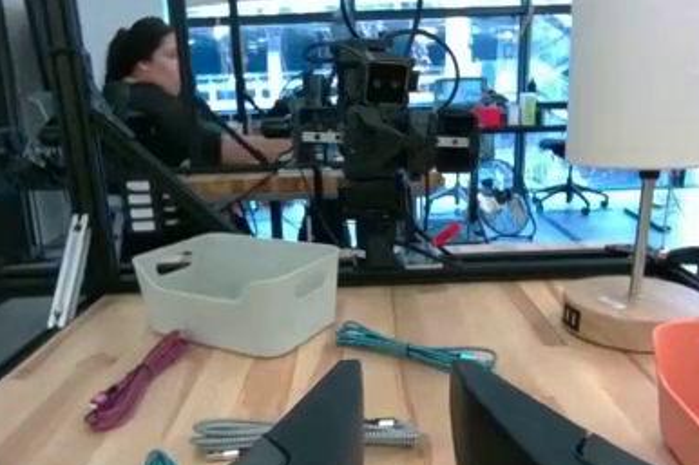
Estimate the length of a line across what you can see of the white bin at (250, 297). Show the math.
Physical size ≈ 20.7 cm
Opposite edges: (139, 282), (333, 305)
Size in the image = √((333 − 139)² + (305 − 282)²) = 195 px
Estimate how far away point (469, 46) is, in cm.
444.8
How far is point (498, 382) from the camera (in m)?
0.097
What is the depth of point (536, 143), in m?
4.575
